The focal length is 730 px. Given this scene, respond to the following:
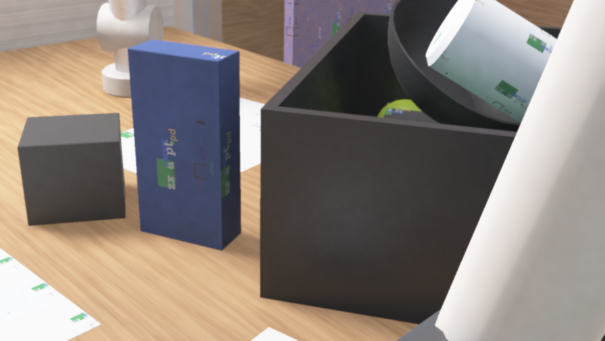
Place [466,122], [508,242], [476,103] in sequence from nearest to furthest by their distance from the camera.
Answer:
[508,242], [466,122], [476,103]

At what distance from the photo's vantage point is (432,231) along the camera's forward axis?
1.849 ft

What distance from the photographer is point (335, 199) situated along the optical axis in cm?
57.4

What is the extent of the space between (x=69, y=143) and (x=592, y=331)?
1.814 ft

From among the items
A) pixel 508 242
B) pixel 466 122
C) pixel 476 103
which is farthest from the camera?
pixel 476 103

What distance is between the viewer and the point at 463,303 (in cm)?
30.6

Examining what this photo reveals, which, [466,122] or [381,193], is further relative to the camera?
[466,122]

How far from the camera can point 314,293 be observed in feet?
2.010

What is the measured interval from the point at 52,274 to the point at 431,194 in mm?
345

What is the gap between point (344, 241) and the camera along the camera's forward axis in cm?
58.7

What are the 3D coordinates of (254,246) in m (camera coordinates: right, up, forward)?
(-0.047, -0.074, 0.710)

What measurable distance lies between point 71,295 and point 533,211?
1.524ft

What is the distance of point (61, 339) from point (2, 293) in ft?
0.302

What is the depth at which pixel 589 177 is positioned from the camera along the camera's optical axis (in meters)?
0.249

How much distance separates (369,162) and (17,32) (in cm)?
102.9

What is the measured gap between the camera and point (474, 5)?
2.063 feet

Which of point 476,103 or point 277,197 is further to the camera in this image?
point 476,103

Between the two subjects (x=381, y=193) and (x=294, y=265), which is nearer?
(x=381, y=193)

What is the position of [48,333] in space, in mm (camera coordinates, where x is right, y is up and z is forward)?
(-199, -128, 574)

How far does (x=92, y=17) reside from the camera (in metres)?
1.458

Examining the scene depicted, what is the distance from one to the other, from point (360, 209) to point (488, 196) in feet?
0.320

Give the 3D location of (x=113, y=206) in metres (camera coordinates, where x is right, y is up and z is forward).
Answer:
(-0.194, -0.037, 0.748)

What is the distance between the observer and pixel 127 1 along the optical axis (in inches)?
42.23
